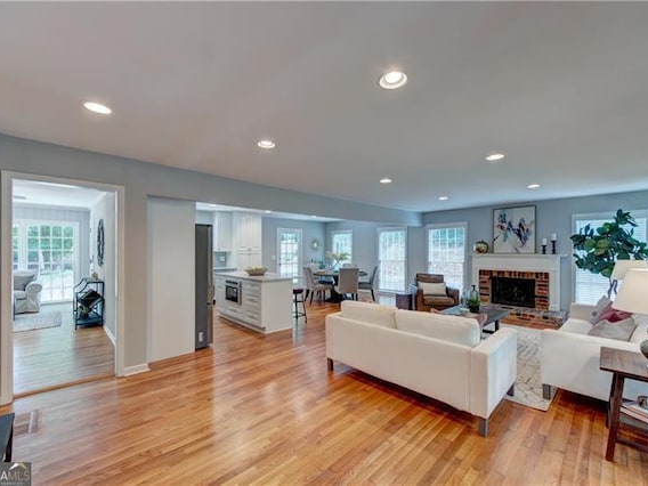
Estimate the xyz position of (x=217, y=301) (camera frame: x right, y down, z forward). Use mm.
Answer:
(-2393, 1318, 6708)

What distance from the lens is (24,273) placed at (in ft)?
21.5

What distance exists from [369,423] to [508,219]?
239 inches

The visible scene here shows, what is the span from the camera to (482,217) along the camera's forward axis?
23.4 ft

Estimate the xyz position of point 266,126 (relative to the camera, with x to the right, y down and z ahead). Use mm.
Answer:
(-470, -953, 2435)

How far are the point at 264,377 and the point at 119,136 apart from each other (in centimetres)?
278

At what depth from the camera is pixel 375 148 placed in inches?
118

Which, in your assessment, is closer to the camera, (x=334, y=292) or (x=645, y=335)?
(x=645, y=335)

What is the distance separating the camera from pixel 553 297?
19.6 ft

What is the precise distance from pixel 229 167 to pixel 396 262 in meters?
6.49

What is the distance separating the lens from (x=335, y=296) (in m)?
8.05

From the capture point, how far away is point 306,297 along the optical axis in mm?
7611

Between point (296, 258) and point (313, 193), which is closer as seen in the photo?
point (313, 193)

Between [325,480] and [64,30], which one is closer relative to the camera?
[64,30]

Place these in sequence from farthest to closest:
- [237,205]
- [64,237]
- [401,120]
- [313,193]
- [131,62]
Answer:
[64,237] > [313,193] > [237,205] > [401,120] > [131,62]

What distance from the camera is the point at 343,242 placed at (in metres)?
10.2

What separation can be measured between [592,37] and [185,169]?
380 centimetres

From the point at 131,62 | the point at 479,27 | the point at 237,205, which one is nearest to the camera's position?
the point at 479,27

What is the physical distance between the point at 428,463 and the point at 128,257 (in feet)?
11.3

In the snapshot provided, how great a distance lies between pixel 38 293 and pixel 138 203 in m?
5.23

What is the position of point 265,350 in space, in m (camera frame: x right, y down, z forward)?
(-0.82, 1.50, 4.16)

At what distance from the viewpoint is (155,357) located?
374 cm

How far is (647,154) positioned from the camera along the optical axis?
3.14 m
